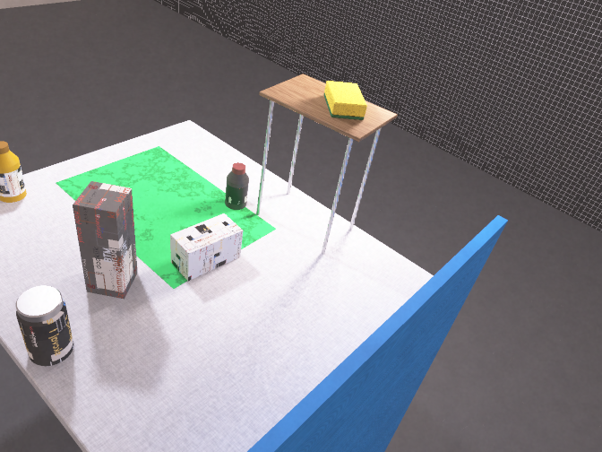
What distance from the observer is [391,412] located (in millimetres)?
1124

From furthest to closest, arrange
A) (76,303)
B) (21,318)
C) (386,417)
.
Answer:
1. (386,417)
2. (76,303)
3. (21,318)

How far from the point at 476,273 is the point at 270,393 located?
1.534 ft

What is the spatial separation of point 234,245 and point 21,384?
0.980m

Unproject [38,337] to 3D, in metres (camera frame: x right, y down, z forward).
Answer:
(-0.388, 0.165, 0.731)

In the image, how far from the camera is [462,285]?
3.074 ft

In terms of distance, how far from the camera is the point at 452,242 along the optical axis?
2391 millimetres

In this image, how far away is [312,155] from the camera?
2.811 metres

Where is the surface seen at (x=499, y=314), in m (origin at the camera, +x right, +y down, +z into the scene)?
(0.809, 0.359, 2.066)

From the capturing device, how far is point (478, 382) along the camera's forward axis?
1785 mm

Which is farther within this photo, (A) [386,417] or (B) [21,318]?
(A) [386,417]

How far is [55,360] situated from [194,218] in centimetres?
43.5

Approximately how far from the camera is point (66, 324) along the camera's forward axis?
762 millimetres

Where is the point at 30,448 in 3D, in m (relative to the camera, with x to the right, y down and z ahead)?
(-0.745, 0.614, 1.365)

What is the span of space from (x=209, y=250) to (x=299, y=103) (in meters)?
0.331

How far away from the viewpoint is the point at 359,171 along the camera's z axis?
9.039 feet

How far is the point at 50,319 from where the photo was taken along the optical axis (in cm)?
72.5

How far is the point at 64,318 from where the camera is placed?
0.751 meters

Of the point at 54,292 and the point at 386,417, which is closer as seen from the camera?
the point at 54,292

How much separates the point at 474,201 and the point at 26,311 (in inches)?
94.58

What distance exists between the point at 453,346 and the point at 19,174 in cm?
154.9

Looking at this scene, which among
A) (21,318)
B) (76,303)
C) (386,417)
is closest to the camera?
(21,318)
